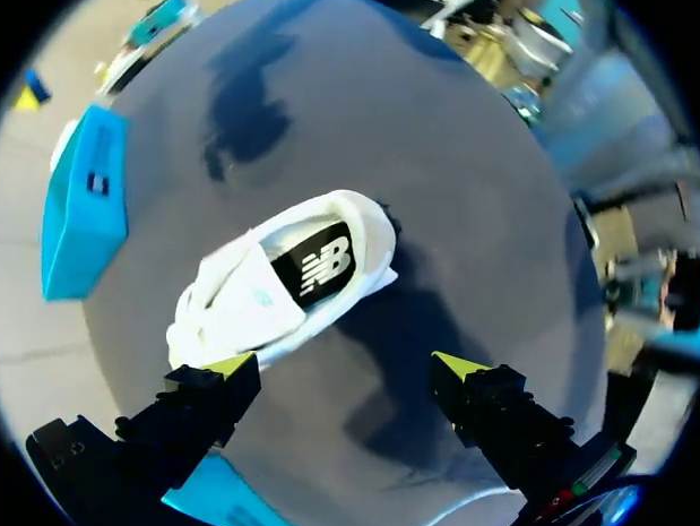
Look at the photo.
distance camera point (152, 182)
[A] 0.083 meters
[B] 0.154 meters
[C] 0.045 meters
[D] 0.283 meters
Answer: D
Estimate depth: point (538, 240).
[A] 0.227 meters
[B] 0.150 meters
Answer: A
Which is the more faraway one, point (226, 255) or point (355, 470)?
[A] point (226, 255)
[B] point (355, 470)
Answer: B
How far off is point (158, 312) from whoever took this picture?
[A] 0.267 meters
[B] 0.169 meters
[C] 0.420 meters
[D] 0.108 meters
Answer: A
I want to know how far point (366, 207) is from the camera.
[A] 0.145 meters
[B] 0.280 meters
[C] 0.075 meters
[D] 0.039 meters
Answer: A
What's the camera depth reading for point (162, 167)?
[A] 0.078 meters
[B] 0.282 meters
[C] 0.184 meters
[D] 0.119 meters
Answer: B
